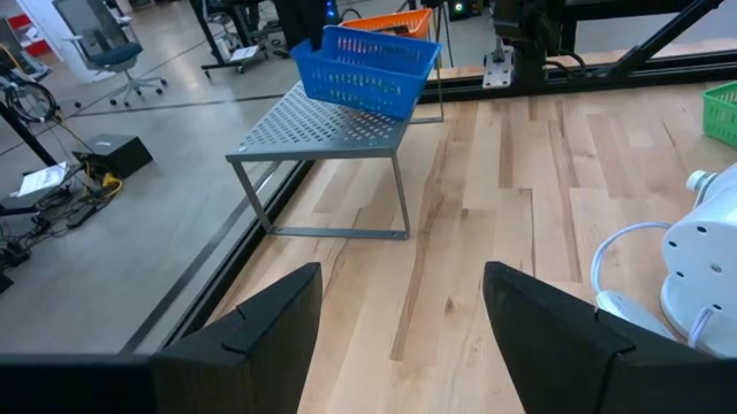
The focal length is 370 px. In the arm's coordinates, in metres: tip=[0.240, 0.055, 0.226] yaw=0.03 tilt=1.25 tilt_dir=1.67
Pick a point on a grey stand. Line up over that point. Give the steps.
Grey stand: pixel (308, 130)
Spot straight below the gripper: below the image
Offset right in the image ≈ -0.114 m
Offset up in the image ≈ 0.346 m
Image right, in the arm's axes = (cos(yaw), sin(yaw)) = (cos(0.03), sin(0.03)) = (1.000, 0.030)
Image up, in the arm's axes = (-sin(yaw), cos(yaw)) = (-0.030, 1.000)
Move = offset right · image right + offset up · image up = -0.114 · (1.000, 0.030) + 0.346 · (-0.030, 1.000) = (-0.124, 0.343) m
New position = tip + move = (0.240, 0.055) + (-0.124, 0.343) = (0.116, 0.398) m
Distance to move = √((-0.124)² + 0.343²) = 0.365 m
Already lined up (within 0.02 m)? 0.365 ≥ 0.02, so no
